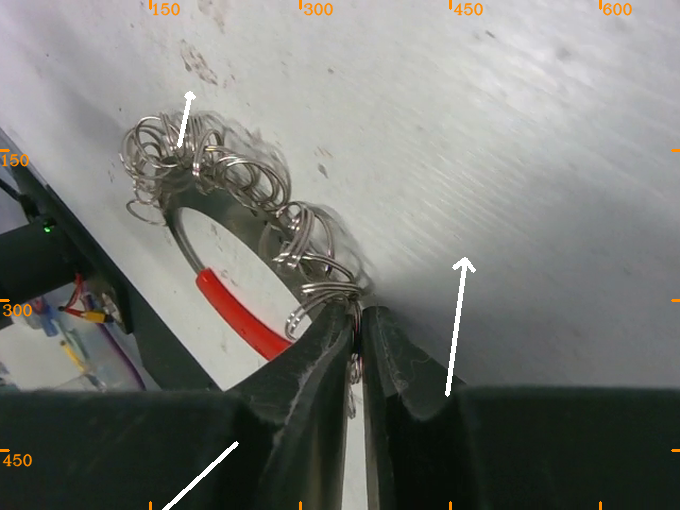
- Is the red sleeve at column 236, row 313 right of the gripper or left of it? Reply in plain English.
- left
